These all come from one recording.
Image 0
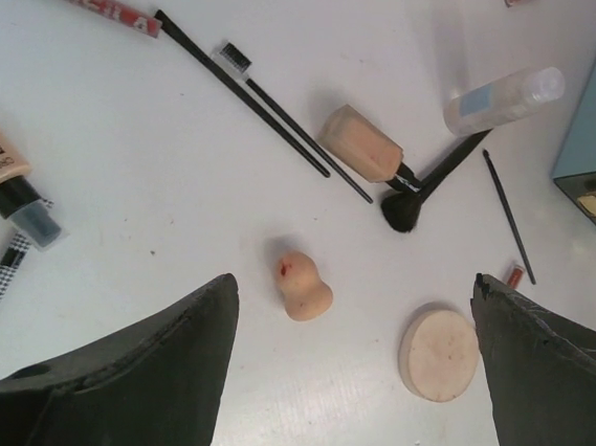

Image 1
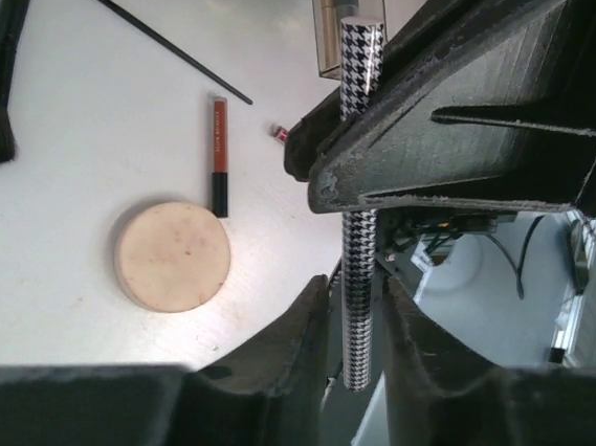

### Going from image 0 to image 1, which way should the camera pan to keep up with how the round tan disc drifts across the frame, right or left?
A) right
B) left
B) left

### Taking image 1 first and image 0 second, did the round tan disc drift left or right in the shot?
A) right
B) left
A) right

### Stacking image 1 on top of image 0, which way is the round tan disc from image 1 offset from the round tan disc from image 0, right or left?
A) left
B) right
A) left

